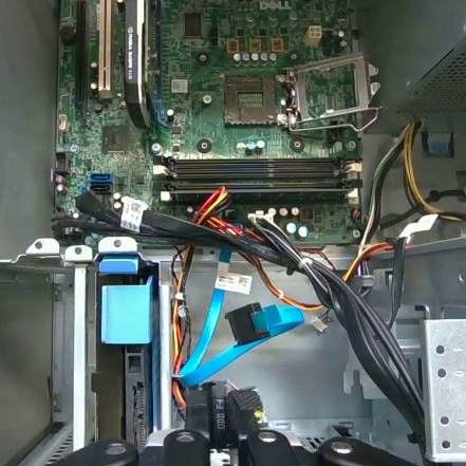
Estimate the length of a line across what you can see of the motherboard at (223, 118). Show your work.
Actual span ≈ 23.6 cm
Edges: (57, 118), (354, 118)
Apparent span = 354 − 57 = 297 px
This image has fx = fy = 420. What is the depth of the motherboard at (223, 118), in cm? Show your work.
Depth = focal length × actual span ÷ apparent span = 420 × 23.6 ÷ 297 = 33.4 cm
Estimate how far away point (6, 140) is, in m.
0.247
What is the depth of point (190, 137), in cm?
34.1
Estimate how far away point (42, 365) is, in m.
0.312
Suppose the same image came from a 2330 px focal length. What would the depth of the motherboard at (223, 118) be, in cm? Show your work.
Depth = focal length × actual span ÷ apparent span = 2330 × 23.6 ÷ 297 = 185.1 cm
